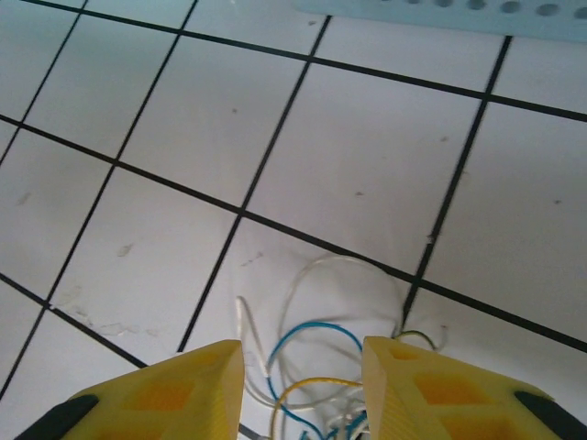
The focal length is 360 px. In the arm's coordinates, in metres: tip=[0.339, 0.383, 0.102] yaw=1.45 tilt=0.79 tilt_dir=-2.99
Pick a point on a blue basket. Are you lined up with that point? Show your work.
Blue basket: pixel (541, 18)
Spot straight below the gripper: (348, 344)
Gap right in the picture: about 0.101 m
Gap up in the picture: about 0.142 m
Picture right, in the arm's axes = (cos(yaw), sin(yaw)) = (cos(1.45), sin(1.45)) = (0.121, 0.993)
Picture up, in the arm's axes = (-sin(yaw), cos(yaw)) = (-0.993, 0.121)
Move = gap right * picture right + gap up * picture up = 0.101 * (0.121, 0.993) + 0.142 * (-0.993, 0.121) = (-0.129, 0.117) m
Goal = tip + move = (0.339, 0.383) + (-0.129, 0.117) = (0.210, 0.500) m
Length of the move = sqrt((-0.129)^2 + 0.117^2) = 0.174 m
Lined up (within 0.02 m)? 0.174 >= 0.02, so no
